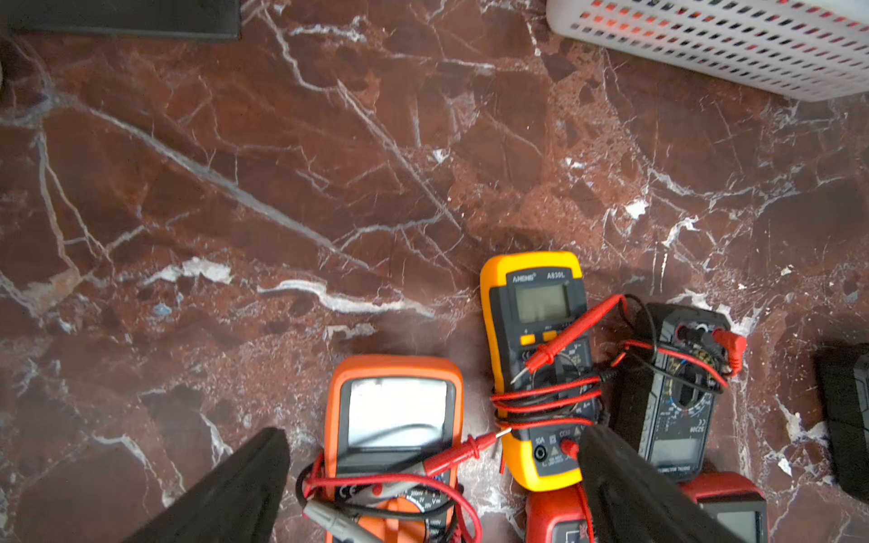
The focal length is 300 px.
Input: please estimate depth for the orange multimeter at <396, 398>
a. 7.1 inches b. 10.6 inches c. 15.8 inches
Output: a
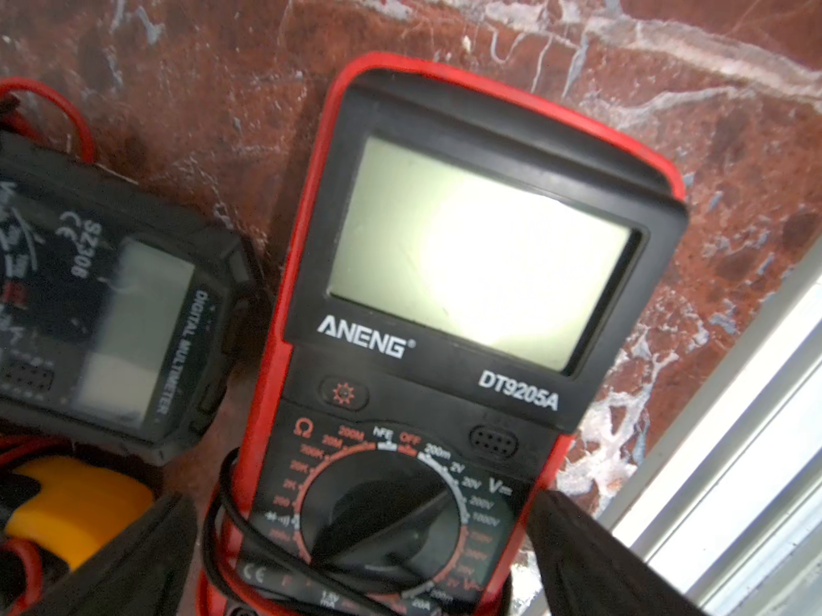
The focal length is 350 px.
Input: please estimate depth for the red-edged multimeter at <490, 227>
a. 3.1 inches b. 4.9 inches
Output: a
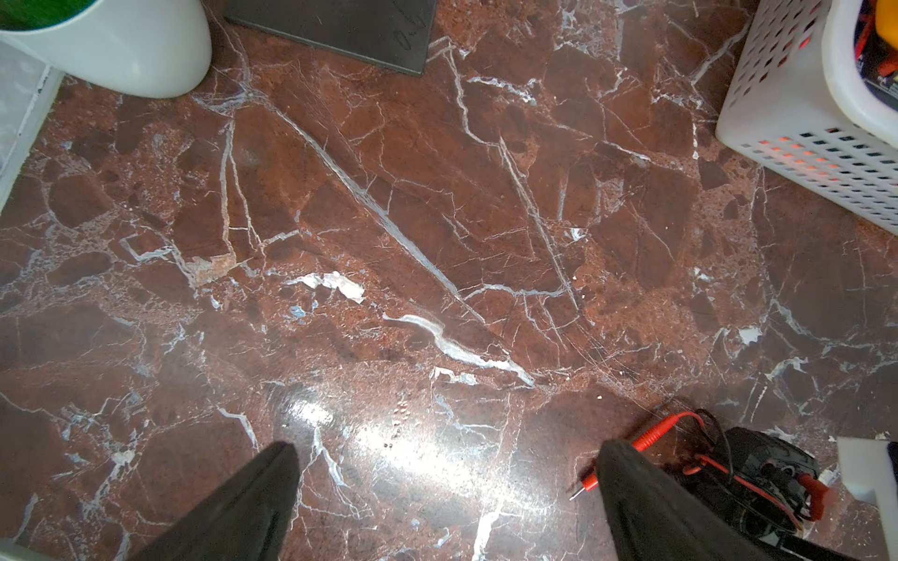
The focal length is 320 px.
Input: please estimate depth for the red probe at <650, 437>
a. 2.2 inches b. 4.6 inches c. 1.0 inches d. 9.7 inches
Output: d
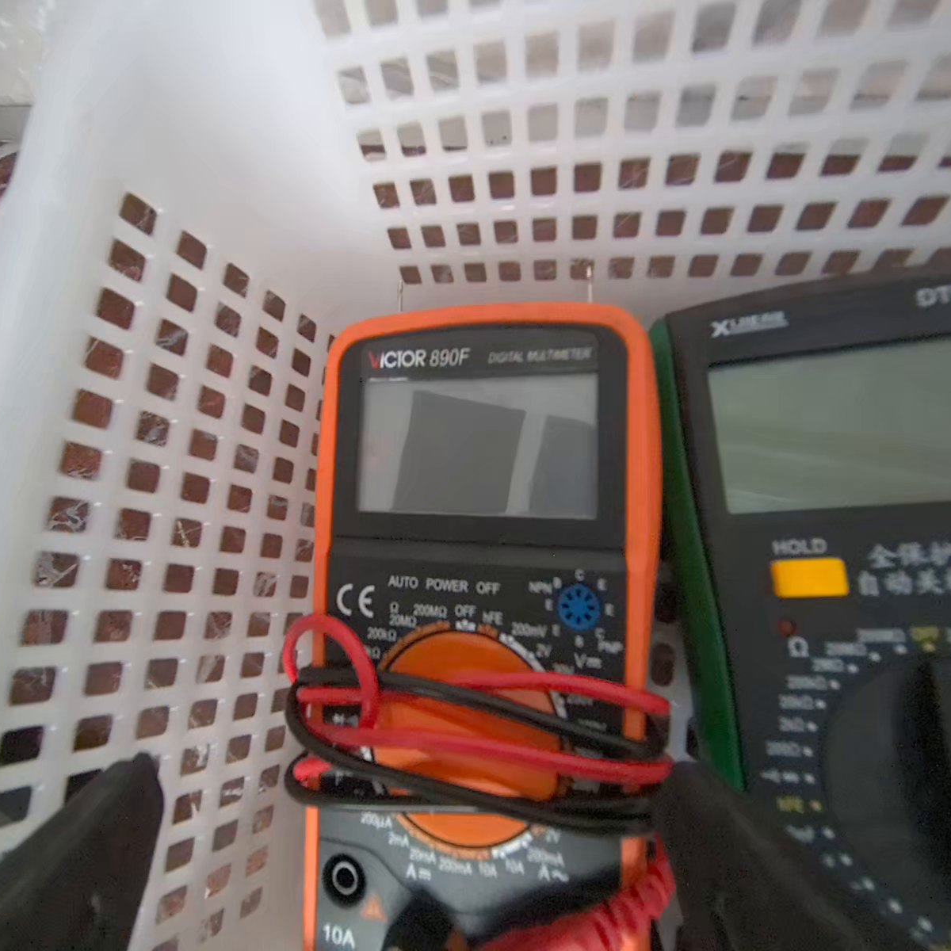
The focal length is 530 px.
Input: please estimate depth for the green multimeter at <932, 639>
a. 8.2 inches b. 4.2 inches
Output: b
